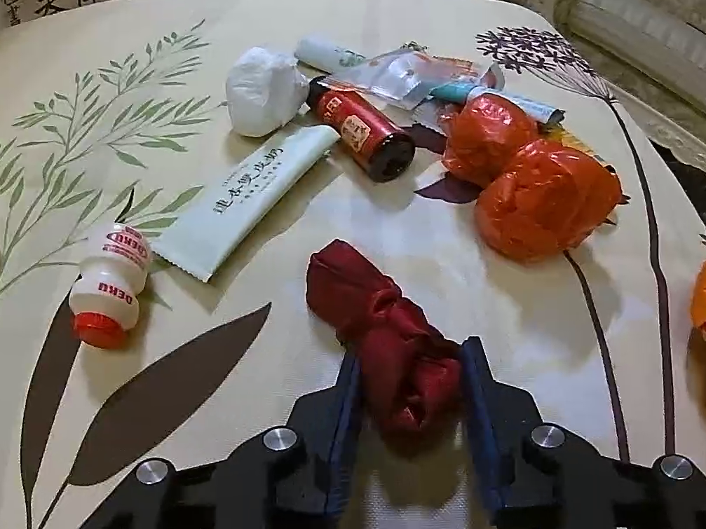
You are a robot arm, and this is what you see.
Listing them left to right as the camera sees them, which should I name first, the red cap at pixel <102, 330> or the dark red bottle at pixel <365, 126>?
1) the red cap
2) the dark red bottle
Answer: 1) the red cap
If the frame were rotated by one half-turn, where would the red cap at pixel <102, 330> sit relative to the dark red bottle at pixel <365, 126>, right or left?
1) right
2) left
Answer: 1) right
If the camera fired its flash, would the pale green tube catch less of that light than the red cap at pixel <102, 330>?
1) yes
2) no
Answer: 1) yes
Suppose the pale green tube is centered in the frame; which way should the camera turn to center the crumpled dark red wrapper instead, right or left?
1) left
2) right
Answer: 2) right
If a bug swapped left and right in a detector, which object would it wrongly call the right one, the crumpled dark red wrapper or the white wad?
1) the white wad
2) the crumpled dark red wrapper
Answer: 1) the white wad
